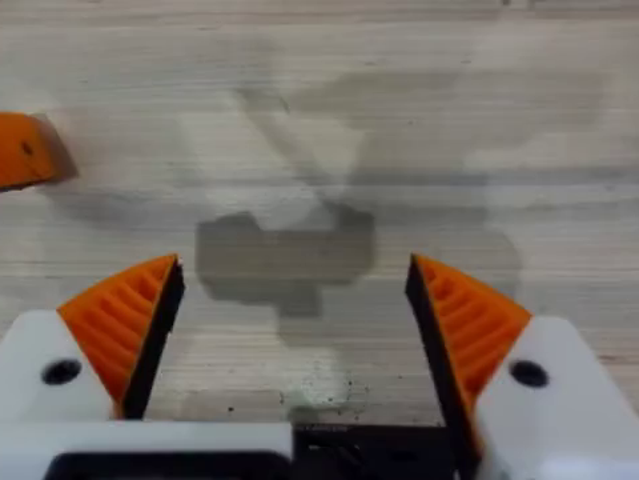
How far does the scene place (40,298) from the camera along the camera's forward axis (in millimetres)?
303

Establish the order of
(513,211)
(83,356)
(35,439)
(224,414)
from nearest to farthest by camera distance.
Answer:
(35,439) → (83,356) → (513,211) → (224,414)

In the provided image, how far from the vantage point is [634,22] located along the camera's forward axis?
0.895 feet

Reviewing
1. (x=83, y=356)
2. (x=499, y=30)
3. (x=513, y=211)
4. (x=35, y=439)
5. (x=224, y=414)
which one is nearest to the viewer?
(x=35, y=439)

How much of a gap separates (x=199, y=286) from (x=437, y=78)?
188 mm

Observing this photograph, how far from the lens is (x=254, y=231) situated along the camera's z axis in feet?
0.970

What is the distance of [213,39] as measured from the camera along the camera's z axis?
0.881 feet

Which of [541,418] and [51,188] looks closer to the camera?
[541,418]

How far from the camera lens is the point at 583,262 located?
30.5 centimetres

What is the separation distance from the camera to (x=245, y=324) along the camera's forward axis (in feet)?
1.018

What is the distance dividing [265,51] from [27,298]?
216 mm

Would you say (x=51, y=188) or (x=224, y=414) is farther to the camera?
(x=224, y=414)

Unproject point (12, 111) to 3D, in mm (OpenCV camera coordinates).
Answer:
(-181, -76, 274)

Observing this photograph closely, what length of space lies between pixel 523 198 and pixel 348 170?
0.343 feet

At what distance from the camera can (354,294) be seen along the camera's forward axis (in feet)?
1.007

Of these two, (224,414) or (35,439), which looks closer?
(35,439)

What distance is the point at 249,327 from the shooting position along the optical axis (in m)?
0.311

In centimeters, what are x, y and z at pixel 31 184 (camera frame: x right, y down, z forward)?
(-16.0, -3.1, 25.9)

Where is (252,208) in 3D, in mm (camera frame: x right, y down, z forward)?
(-41, -19, 292)

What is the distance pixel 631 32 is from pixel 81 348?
1.023 ft

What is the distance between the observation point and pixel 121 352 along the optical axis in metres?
0.161

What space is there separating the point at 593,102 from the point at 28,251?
1.136ft

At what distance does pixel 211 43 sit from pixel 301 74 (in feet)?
0.176
